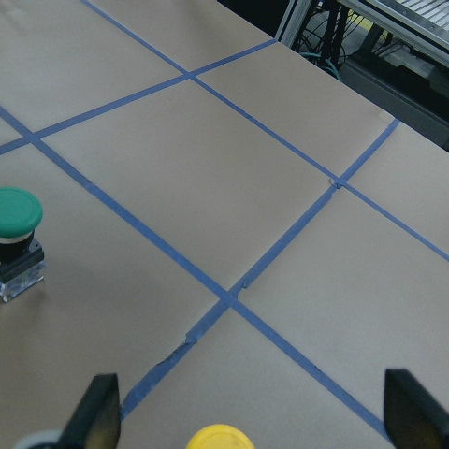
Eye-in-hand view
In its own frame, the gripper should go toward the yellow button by 11 mm left and 48 mm down.
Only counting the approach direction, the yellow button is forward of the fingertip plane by 44 mm.
